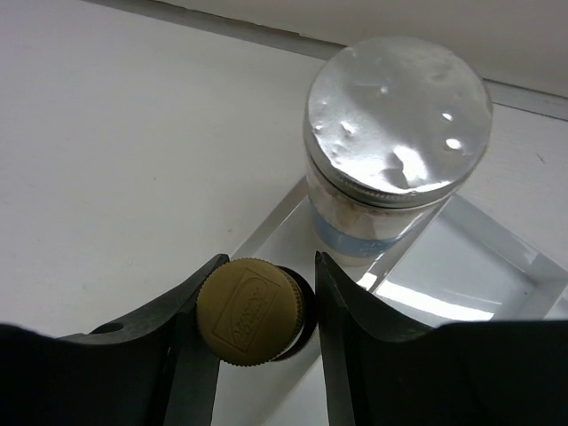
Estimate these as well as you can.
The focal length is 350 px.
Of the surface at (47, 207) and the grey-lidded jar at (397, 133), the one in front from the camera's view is the grey-lidded jar at (397, 133).
